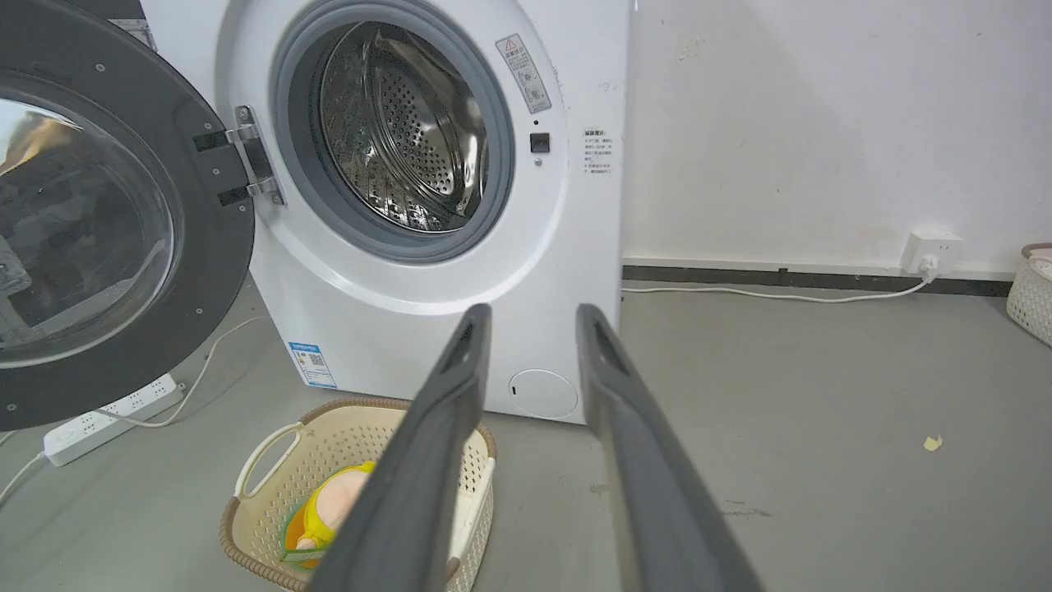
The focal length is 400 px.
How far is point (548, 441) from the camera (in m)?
0.687
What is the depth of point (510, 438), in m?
0.695
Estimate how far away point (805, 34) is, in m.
0.744
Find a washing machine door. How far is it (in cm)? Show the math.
Position in the image: (99, 238)
Opposite edges: (129, 32), (129, 395)
Span in pixels = 395 - 32 = 363 px
True span: about 43.1 cm
Depth = focal length * true span / span in pixels = 400 * 43.1 / 363 = 47.5 cm
